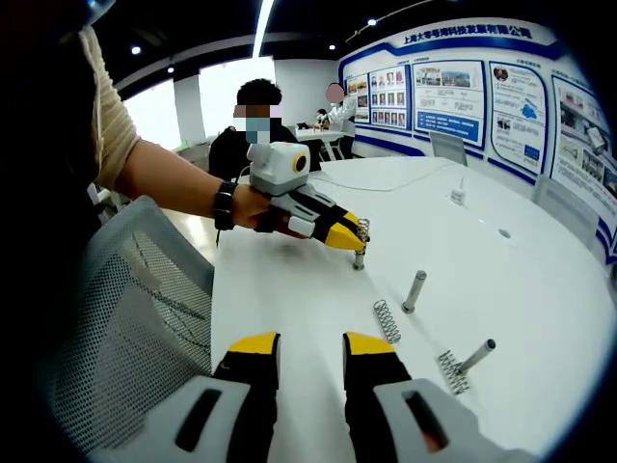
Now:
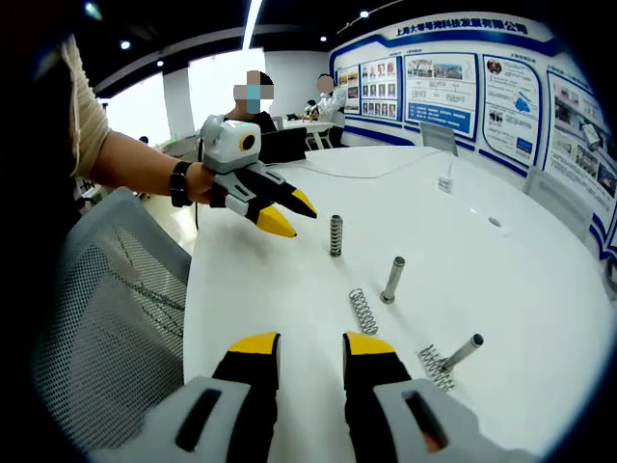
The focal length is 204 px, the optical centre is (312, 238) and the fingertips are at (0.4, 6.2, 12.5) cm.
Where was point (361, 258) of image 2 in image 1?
[383, 270]
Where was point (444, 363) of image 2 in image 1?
[460, 366]
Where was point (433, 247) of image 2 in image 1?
[449, 259]
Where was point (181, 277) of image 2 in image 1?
[205, 287]
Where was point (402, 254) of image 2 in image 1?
[423, 268]
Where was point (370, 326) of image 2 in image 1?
[394, 334]
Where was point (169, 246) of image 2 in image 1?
[192, 256]
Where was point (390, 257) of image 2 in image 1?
[412, 270]
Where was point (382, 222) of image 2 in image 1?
[400, 235]
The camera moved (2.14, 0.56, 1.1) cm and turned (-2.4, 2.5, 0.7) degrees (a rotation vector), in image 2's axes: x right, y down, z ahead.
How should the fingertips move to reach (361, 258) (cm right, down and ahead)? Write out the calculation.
Same point in image 1: (383, 270)
Lens distortion: too large to triangulate
Estimated depth ≈ 26.7 cm
Right of the camera ≈ 6.6 cm
Down from the camera ≈ 2.6 cm
Offset = (right, down, depth) - fingertips = (6.6, 2.6, 26.7) - (0.4, 6.2, 12.5) = (6.2, -3.6, 14.2) cm
Between the fingers? no
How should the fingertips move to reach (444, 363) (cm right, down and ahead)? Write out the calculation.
Same point in image 1: (460, 366)
Lens distortion: too large to triangulate
Estimated depth ≈ 13.1 cm
Right of the camera ≈ 12.2 cm
Down from the camera ≈ 11.5 cm
Offset = (right, down, depth) - fingertips = (12.2, 11.5, 13.1) - (0.4, 6.2, 12.5) = (11.8, 5.3, 0.6) cm
Between the fingers? no
